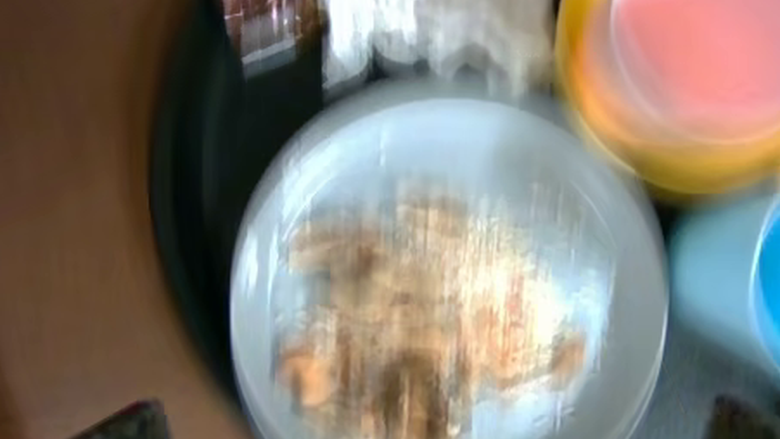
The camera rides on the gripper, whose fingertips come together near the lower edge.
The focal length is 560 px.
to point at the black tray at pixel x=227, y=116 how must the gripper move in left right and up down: left: 0.097 metres, up: 0.007 metres
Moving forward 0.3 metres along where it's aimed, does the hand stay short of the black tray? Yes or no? no
